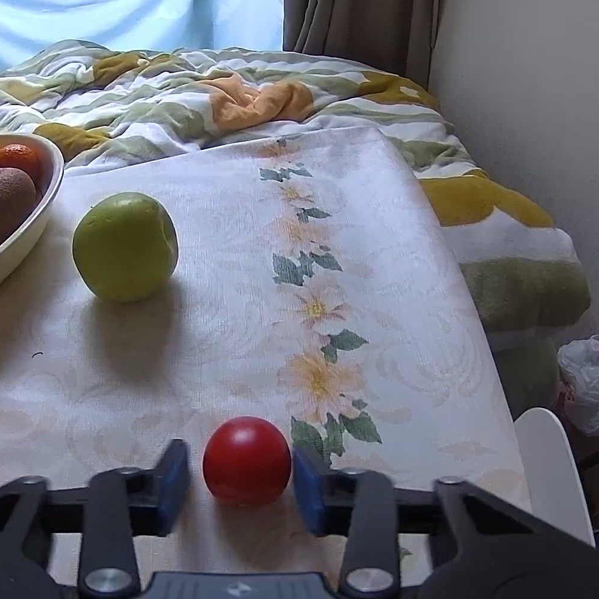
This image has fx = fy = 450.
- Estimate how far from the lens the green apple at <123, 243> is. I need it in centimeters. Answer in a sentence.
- From the lens, the green apple at <123, 243> is about 18.2cm away.
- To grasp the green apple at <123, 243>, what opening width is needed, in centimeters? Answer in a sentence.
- The true width of the green apple at <123, 243> is 4.7cm.
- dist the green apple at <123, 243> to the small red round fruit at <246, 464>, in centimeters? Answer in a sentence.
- The real-world distance between the green apple at <123, 243> and the small red round fruit at <246, 464> is approximately 10.9cm.
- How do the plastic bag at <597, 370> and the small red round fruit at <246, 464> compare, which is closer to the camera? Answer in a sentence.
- Of the plastic bag at <597, 370> and the small red round fruit at <246, 464>, the camera is closer to the small red round fruit.
